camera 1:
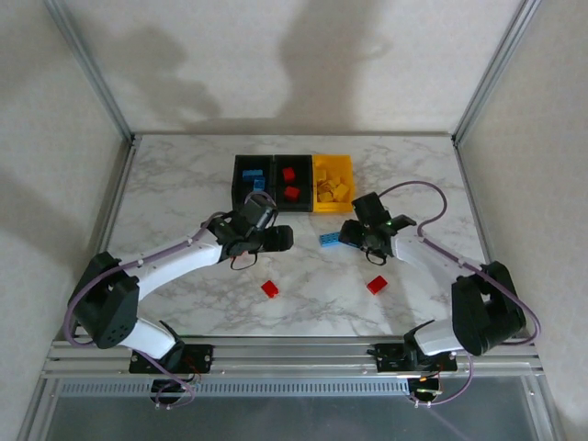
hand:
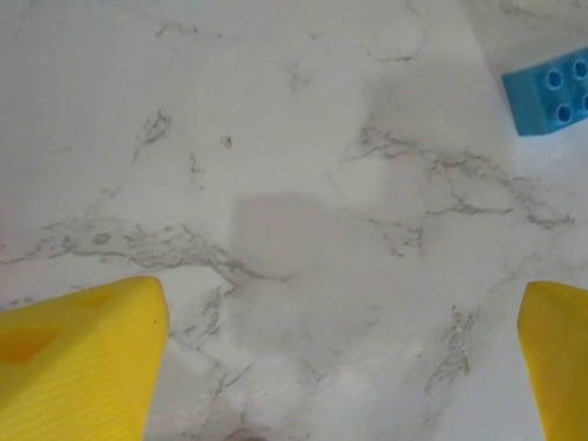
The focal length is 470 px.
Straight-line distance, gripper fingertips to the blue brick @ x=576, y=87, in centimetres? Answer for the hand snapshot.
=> about 17.1 centimeters
